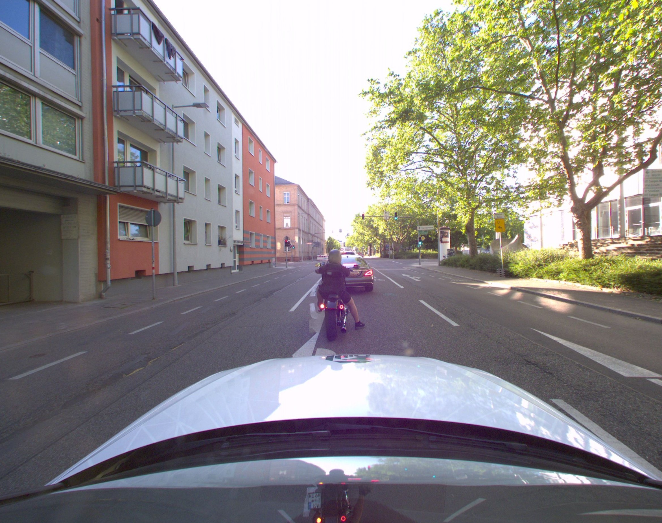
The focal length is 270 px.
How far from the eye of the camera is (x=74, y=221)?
30.4 ft

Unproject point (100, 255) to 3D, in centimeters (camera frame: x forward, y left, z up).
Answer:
(995, 796, 22)

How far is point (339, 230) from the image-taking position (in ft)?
170

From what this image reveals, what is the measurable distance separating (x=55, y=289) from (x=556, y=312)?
49.3 feet

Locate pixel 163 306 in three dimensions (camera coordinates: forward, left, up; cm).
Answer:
(924, 542, -141)

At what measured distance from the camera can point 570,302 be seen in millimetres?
7877

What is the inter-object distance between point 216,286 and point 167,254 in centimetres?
268

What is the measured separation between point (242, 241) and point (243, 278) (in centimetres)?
458

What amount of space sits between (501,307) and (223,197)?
18.0 m

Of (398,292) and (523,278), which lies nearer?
(398,292)

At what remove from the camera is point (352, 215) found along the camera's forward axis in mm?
74887

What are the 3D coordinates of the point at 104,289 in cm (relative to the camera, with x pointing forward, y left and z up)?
(1000, 787, -95)

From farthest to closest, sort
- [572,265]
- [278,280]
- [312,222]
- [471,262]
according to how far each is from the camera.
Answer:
[312,222] > [471,262] > [278,280] > [572,265]

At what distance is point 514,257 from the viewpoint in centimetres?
1428

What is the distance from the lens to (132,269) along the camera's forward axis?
1125 centimetres

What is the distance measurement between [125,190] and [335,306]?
1000 centimetres

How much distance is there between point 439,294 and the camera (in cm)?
956

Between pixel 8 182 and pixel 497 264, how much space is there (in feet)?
65.3

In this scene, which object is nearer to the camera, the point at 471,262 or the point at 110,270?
the point at 110,270

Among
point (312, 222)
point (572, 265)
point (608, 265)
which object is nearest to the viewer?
point (608, 265)

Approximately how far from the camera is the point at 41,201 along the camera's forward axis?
871 cm

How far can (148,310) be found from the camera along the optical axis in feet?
28.4
